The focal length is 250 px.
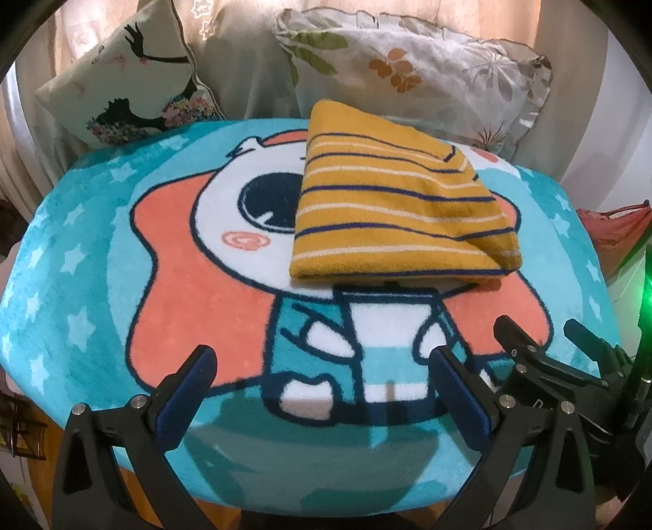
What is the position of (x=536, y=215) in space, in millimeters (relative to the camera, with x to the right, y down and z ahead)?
(342, -92, 287)

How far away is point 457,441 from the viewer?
0.147 m

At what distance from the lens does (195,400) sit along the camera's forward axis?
8.3cm

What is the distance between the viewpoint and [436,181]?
0.716ft

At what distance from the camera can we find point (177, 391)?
0.233ft

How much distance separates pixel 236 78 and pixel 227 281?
0.389 m

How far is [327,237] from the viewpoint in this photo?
0.197m

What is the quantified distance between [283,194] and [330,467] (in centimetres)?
26.5

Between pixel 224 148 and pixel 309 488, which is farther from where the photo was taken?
pixel 224 148

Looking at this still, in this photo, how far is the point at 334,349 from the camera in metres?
0.187

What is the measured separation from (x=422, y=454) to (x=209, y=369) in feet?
0.535

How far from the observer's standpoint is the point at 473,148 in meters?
0.368

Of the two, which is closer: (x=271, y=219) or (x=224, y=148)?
(x=271, y=219)

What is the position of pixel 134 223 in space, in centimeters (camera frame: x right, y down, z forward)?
(-23.4, -6.2, 24.5)

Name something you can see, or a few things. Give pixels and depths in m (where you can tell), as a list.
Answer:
- folded garment (401, 212): 0.213 m
- cartoon blanket (82, 261)
- cushion (126, 89)
- leaf-print pillow (412, 69): 0.265 m

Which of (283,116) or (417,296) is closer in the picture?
(417,296)

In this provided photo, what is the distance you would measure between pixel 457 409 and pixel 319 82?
42.9 centimetres

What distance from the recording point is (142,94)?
9.75 inches
